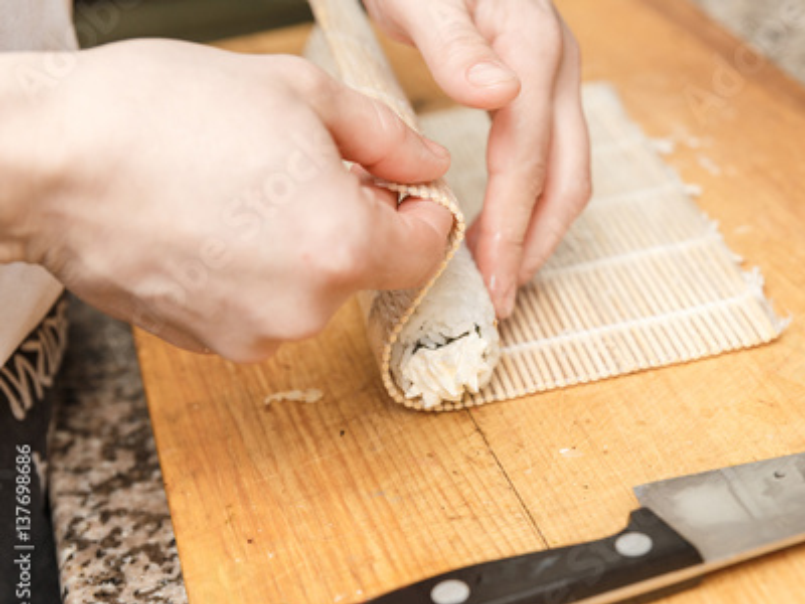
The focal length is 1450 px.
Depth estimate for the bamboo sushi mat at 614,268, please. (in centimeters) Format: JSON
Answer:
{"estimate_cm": 56.2}
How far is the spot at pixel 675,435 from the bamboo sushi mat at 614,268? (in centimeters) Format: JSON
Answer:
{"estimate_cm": 9.4}
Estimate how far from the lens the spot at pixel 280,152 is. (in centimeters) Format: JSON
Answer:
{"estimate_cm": 41.5}
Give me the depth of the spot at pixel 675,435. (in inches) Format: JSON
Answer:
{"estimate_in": 19.3}
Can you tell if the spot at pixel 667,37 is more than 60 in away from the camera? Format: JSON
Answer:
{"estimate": false}
